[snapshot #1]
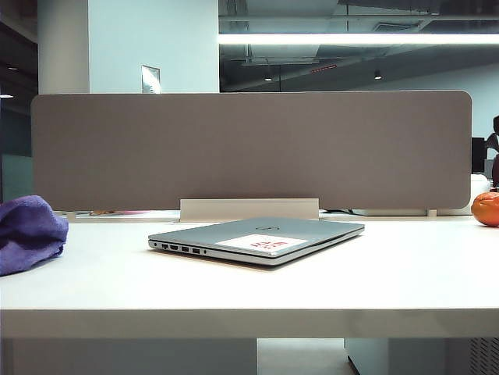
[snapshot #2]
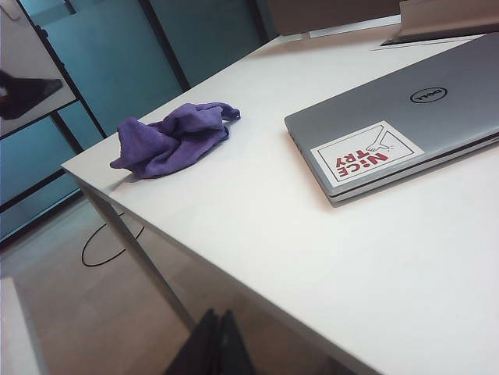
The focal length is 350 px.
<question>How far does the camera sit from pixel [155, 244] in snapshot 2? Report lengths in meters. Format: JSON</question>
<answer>{"value_m": 1.769}</answer>
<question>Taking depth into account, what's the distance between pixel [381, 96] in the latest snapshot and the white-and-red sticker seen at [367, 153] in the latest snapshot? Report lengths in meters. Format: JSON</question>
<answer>{"value_m": 0.139}</answer>
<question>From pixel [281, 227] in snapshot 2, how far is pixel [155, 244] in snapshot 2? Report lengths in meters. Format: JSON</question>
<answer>{"value_m": 1.526}</answer>
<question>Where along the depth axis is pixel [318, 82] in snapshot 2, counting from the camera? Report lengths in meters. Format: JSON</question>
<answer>{"value_m": 0.668}</answer>
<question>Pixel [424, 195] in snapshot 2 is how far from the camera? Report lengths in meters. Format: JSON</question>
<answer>{"value_m": 0.317}</answer>
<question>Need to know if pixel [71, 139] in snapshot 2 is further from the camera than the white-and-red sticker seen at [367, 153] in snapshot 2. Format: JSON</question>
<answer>{"value": true}</answer>
